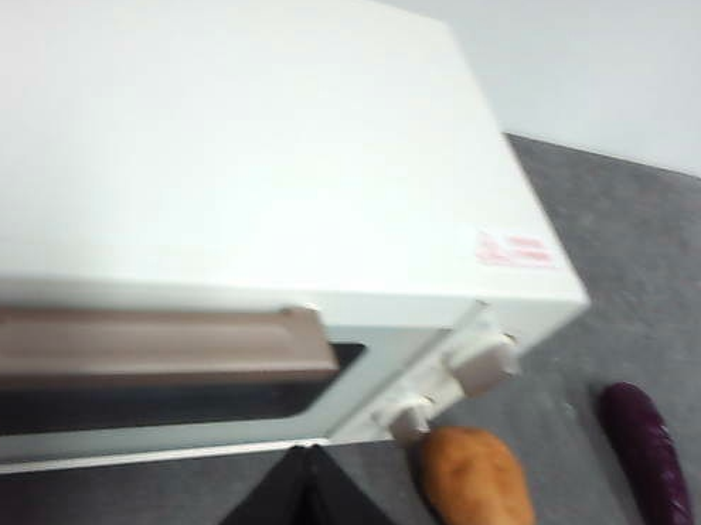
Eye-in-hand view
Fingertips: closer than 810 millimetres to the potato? Yep.
